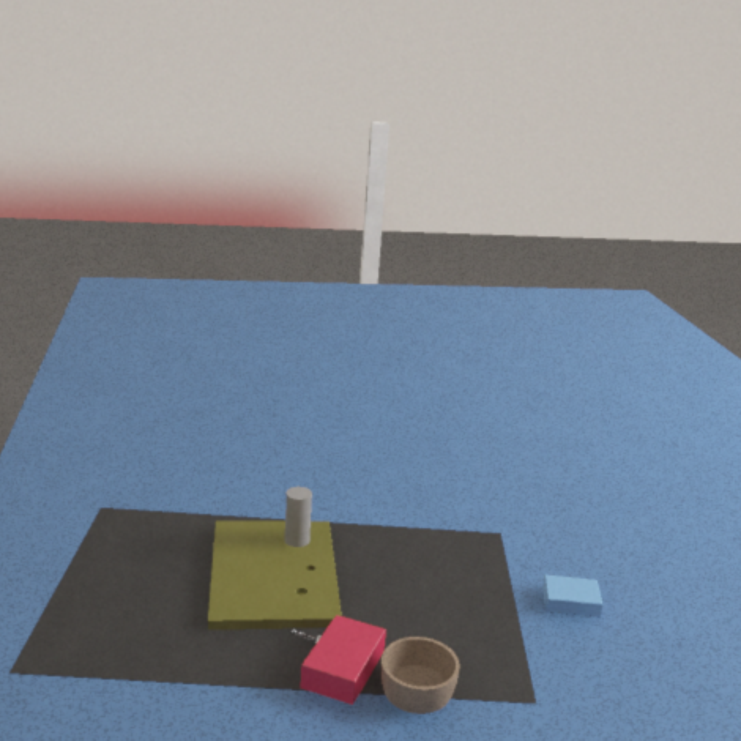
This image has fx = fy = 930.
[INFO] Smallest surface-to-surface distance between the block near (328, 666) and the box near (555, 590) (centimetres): 18
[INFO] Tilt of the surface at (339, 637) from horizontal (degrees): 0
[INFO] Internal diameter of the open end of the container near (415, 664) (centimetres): 6
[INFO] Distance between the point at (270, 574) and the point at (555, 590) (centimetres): 28
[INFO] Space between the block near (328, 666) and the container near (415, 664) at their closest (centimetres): 1
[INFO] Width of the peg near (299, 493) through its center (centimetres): 3
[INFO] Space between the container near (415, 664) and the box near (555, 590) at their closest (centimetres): 15
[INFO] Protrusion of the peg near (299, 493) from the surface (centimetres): 6
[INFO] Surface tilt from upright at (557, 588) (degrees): 90
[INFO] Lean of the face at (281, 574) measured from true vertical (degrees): 90
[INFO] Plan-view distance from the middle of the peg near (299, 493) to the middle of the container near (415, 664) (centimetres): 24
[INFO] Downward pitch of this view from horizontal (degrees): 22
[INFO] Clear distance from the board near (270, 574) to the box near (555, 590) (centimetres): 20
